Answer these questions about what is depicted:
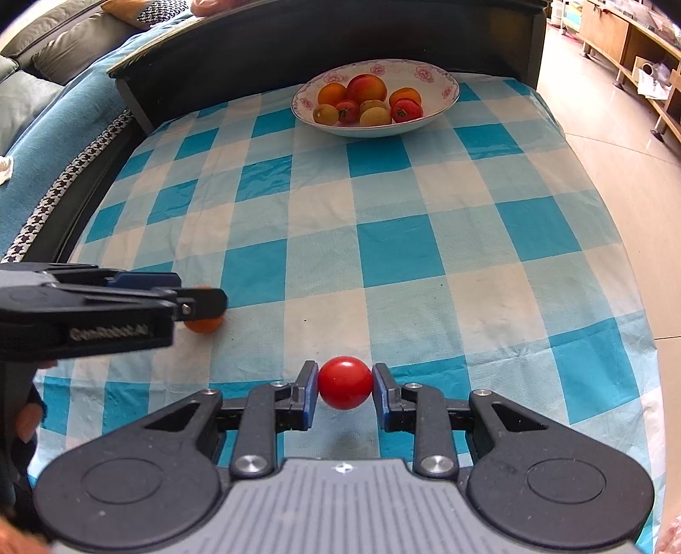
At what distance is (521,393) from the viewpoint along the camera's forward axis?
0.511 feet

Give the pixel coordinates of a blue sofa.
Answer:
[51,149]

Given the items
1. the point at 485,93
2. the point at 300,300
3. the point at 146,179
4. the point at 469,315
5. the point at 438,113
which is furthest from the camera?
the point at 146,179

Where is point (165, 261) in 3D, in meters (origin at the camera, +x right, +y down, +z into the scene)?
(-0.165, -0.032, 0.261)

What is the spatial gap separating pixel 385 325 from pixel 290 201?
5.63 inches

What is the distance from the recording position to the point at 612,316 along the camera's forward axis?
0.508ft

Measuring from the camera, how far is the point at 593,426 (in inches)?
5.12

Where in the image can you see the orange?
(204, 326)

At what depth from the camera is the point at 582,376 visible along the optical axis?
0.483 ft

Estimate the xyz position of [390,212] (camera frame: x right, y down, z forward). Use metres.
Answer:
(0.037, -0.066, 0.240)

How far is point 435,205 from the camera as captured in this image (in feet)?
0.769

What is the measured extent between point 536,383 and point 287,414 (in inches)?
5.72

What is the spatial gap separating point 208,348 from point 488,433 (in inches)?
7.74

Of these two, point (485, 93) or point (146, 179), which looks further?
point (146, 179)

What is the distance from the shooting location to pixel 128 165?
1.209ft

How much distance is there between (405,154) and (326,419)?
235 millimetres

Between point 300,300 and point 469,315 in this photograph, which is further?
point 300,300

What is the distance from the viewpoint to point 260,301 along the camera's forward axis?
22.4 cm

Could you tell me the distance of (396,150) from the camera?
27.5 cm

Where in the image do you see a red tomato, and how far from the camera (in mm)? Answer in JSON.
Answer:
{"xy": [344, 382], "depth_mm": 130}
